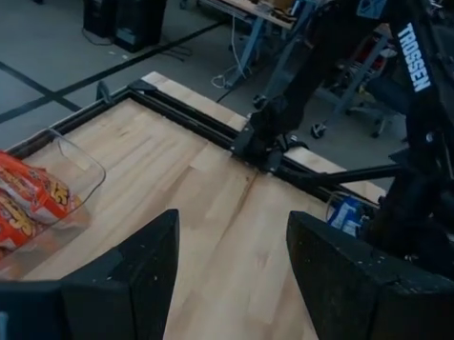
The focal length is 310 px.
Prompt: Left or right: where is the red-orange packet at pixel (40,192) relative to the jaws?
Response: Left

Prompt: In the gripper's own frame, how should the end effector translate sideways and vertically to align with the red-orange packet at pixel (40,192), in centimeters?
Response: 24.2 centimeters left; 11.7 centimeters down

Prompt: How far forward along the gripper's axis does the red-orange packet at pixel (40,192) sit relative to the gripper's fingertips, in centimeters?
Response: 29.1 centimeters

